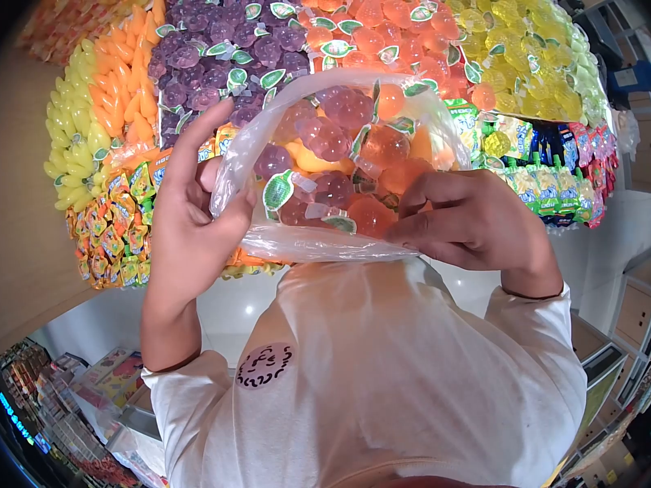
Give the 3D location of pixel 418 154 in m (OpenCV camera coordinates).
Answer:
(0.108, -0.107, 0.268)

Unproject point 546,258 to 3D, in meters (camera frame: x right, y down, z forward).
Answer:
(0.208, 0.012, 0.169)

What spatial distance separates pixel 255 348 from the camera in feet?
0.93

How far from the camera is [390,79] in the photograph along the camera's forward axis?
0.22m

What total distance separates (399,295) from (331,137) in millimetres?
184

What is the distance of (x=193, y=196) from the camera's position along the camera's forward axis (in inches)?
6.06

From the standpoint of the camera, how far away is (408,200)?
7.41 inches

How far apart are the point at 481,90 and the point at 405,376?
16.72 inches

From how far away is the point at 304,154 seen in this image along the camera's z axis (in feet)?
0.84

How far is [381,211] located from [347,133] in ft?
0.27

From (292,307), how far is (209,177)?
0.21m

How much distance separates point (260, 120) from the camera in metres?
0.17

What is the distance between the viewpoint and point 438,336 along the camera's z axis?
0.674 feet

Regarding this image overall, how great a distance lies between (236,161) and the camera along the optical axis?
0.17m

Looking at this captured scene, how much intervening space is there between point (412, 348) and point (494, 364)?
0.08m

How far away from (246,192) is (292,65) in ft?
0.94

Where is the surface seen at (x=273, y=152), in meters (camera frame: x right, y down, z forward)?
(-0.053, -0.093, 0.239)

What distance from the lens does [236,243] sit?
0.538 feet
